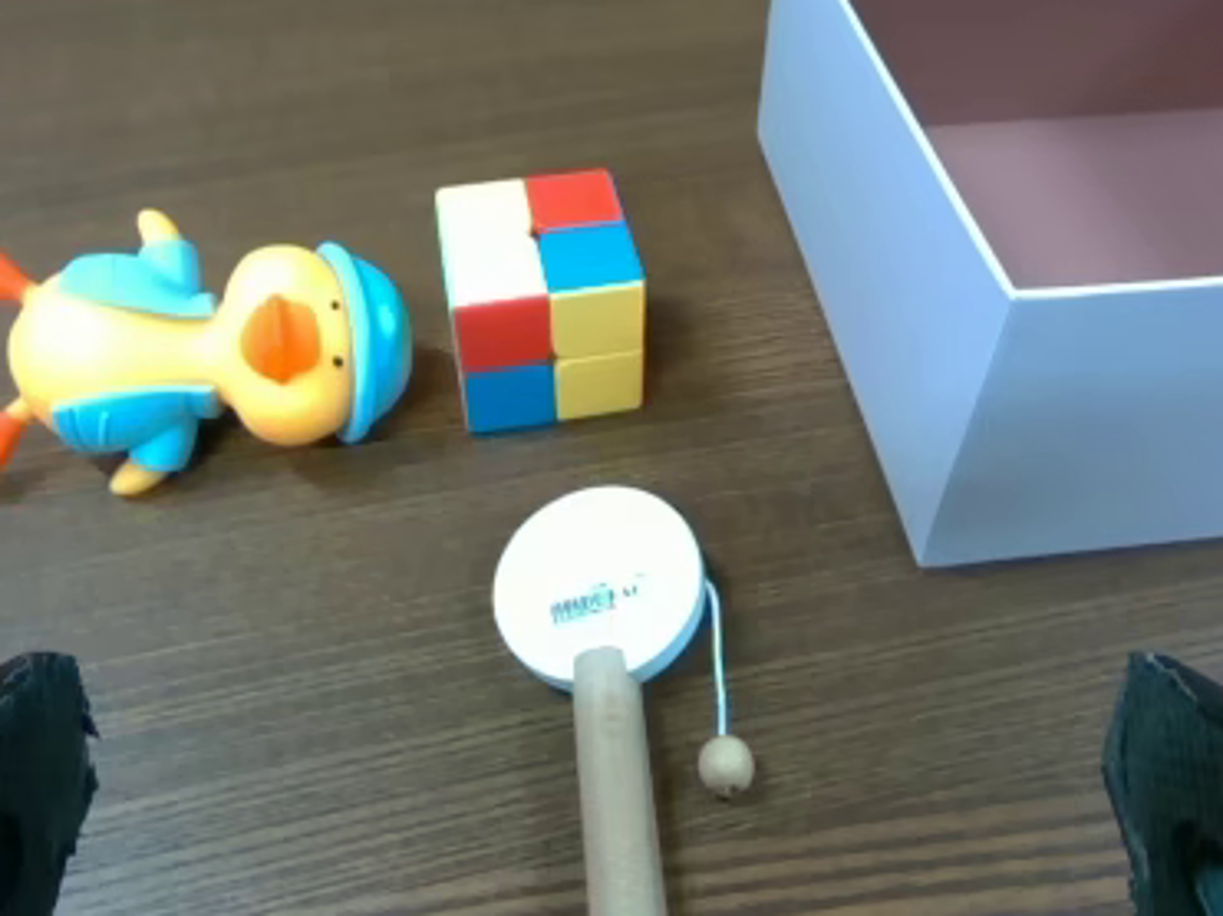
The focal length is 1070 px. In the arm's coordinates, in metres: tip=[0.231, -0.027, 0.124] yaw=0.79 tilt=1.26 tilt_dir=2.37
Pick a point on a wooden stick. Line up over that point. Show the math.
Wooden stick: at (604, 683)
Where the gripper would land: below the image
Error right in the image ≈ 0.000 m
Error up in the image ≈ 0.067 m
Image right, in the arm's axes = (cos(yaw), sin(yaw)) = (cos(0.79), sin(0.79)) = (0.704, 0.710)
Image up, in the arm's axes = (-sin(yaw), cos(yaw)) = (-0.710, 0.704)
Move = error right · image right + error up · image up = 0.000 · (0.704, 0.710) + 0.067 · (-0.710, 0.704) = (-0.048, 0.047) m
New position = tip + move = (0.231, -0.027) + (-0.048, 0.047) = (0.183, 0.020) m
Distance to move = √((-0.048)² + 0.047²) = 0.067 m
Lined up before moving (within 0.02 m)? 0.067 ≥ 0.02, so no
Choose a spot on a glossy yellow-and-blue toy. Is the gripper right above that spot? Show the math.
Glossy yellow-and-blue toy: at (133, 354)
Where the gripper would land: below the image
Error right in the image ≈ -0.117 m
Error up in the image ≈ 0.141 m
Image right, in the arm's axes = (cos(yaw), sin(yaw)) = (cos(0.79), sin(0.79)) = (0.704, 0.710)
Image up, in the arm's axes = (-sin(yaw), cos(yaw)) = (-0.710, 0.704)
Move = error right · image right + error up · image up = -0.117 · (0.704, 0.710) + 0.141 · (-0.710, 0.704) = (-0.182, 0.016) m
New position = tip + move = (0.231, -0.027) + (-0.182, 0.016) = (0.049, -0.011) m
Distance to move = √((-0.182)² + 0.016²) = 0.183 m
Lined up (within 0.02 m)? 0.183 ≥ 0.02, so no
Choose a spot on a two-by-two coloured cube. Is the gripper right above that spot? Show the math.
Two-by-two coloured cube: at (538, 248)
Where the gripper would land: below the image
Error right in the image ≈ -0.018 m
Error up in the image ≈ 0.171 m
Image right, in the arm's axes = (cos(yaw), sin(yaw)) = (cos(0.79), sin(0.79)) = (0.704, 0.710)
Image up, in the arm's axes = (-sin(yaw), cos(yaw)) = (-0.710, 0.704)
Move = error right · image right + error up · image up = -0.018 · (0.704, 0.710) + 0.171 · (-0.710, 0.704) = (-0.134, 0.108) m
New position = tip + move = (0.231, -0.027) + (-0.134, 0.108) = (0.097, 0.081) m
Distance to move = √((-0.134)² + 0.108²) = 0.172 m
Lined up (within 0.02 m)? 0.172 ≥ 0.02, so no
